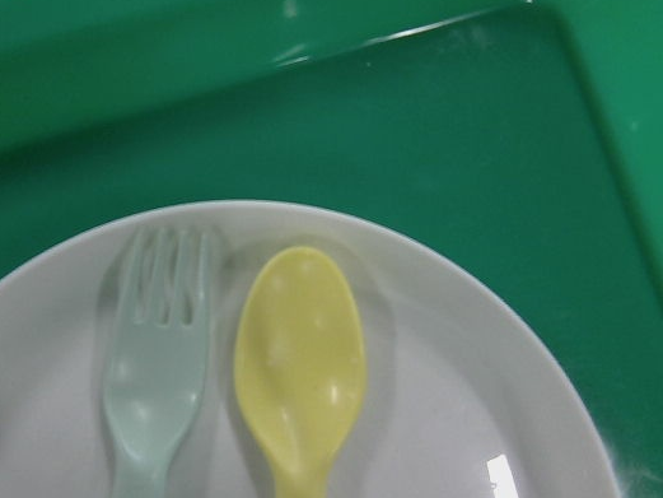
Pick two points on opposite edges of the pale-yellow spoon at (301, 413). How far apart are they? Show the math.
Actual size ≈ 2.9 cm
Edges: (241, 413), (359, 413)
Size in pixels = 359 - 241 = 118 px
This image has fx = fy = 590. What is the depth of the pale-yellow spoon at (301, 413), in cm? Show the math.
Distance = focal length * actual size / size in pixels = 590 * 2.9 / 118 = 14.5 cm
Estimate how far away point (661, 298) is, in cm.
16.5
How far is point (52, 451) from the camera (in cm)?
14.8
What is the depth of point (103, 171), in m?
0.16
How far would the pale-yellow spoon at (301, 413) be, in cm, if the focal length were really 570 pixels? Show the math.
Distance = focal length * actual size / size in pixels = 570 * 2.9 / 118 = 14.0 cm
